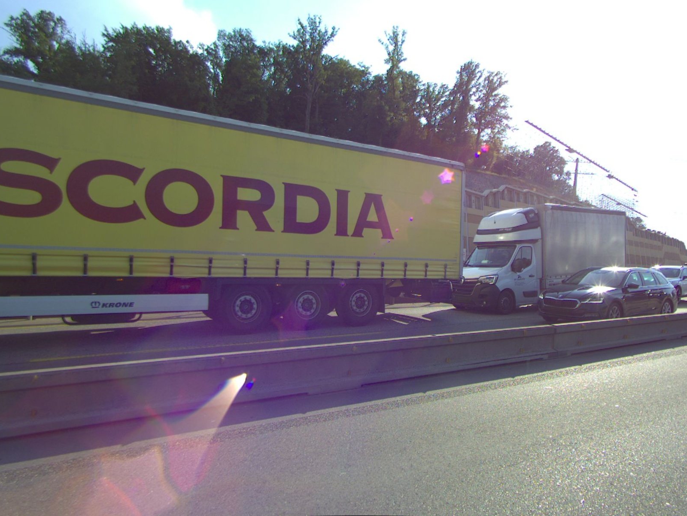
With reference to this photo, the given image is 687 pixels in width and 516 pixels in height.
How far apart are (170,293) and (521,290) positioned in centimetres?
985

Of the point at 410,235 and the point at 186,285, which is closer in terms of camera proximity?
the point at 186,285

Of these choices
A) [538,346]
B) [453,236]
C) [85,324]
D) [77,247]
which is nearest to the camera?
[538,346]

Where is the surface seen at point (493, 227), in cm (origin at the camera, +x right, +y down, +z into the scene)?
(471, -91, 1302)

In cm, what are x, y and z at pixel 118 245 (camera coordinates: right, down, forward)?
(-376, -20, 729)

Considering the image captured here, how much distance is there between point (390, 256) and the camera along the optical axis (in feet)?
32.6

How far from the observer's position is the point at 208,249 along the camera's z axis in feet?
26.3

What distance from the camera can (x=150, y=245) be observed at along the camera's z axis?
24.9 ft

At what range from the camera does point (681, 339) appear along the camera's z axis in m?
7.99

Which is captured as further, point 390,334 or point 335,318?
point 335,318

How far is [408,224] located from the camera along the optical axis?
1019 centimetres

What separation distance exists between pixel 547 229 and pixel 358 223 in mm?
7125

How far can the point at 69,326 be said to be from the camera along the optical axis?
8.65 meters

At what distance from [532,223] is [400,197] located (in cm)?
535

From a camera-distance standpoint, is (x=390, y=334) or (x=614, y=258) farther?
(x=614, y=258)

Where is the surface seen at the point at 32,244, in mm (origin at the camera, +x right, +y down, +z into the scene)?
(-4788, -203, 6760)

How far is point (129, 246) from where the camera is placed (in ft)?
24.2

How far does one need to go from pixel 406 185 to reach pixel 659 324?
20.0ft

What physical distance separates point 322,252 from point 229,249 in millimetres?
1963

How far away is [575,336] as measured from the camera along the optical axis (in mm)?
7116

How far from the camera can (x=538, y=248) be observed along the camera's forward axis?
13036 mm

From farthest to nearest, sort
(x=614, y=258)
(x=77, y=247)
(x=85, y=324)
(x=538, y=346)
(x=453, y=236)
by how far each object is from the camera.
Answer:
(x=614, y=258) > (x=453, y=236) > (x=85, y=324) > (x=77, y=247) > (x=538, y=346)

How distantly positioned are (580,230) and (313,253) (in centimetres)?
1010
